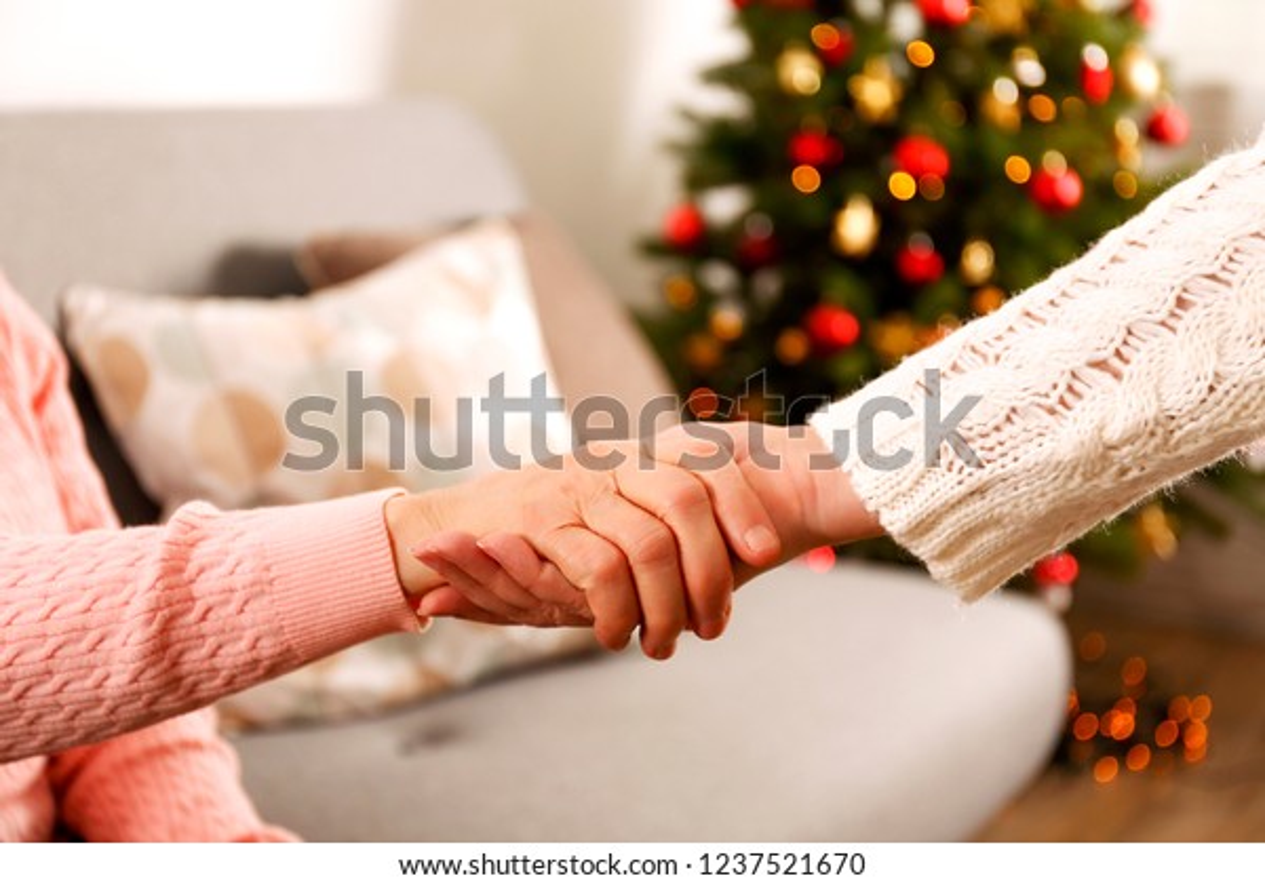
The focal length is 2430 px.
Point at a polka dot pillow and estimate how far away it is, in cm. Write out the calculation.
Location: (334, 424)
Endpoints: (72, 289), (587, 635)
Span in the image = sqrt((587 - 72)^2 + (635 - 289)^2) = 620 px
Actual span: about 50.0 cm
Distance from the camera = focal length * actual span / span in the image = 2430 * 50.0 / 620 = 196.0 cm
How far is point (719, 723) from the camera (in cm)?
190.2
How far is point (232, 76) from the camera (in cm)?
258.1
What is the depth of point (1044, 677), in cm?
218.9
